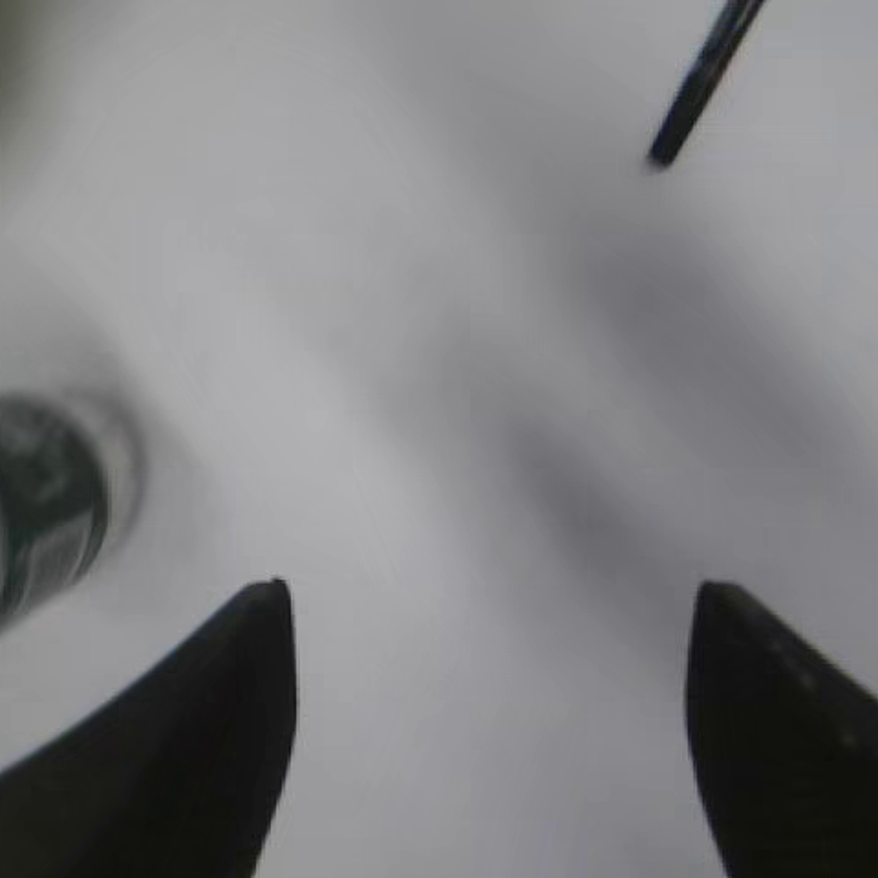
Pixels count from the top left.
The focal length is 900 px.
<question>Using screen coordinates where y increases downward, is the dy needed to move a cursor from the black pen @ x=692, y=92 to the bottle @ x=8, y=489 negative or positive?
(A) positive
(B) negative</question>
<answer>(A) positive</answer>
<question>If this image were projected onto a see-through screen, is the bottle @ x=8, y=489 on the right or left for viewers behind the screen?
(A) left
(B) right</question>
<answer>(B) right</answer>
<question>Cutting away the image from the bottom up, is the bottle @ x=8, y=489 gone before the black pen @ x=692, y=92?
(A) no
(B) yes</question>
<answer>(B) yes</answer>
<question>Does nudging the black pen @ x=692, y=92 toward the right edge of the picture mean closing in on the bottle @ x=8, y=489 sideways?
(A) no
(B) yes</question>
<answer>(A) no</answer>
